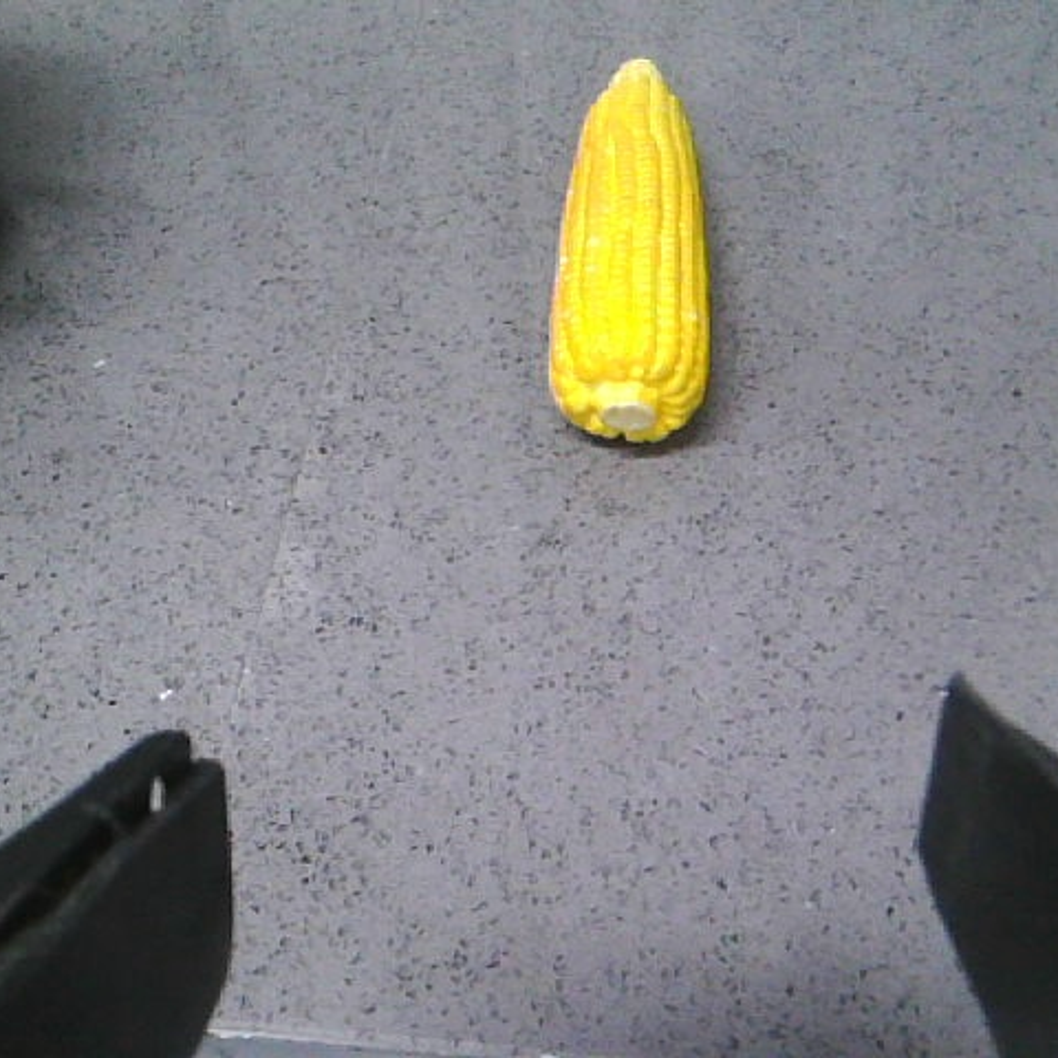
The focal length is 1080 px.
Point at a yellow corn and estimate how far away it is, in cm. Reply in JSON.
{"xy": [631, 276], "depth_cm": 34.3}
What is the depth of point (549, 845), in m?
0.28
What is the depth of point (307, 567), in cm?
33.5
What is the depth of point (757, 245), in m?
0.42
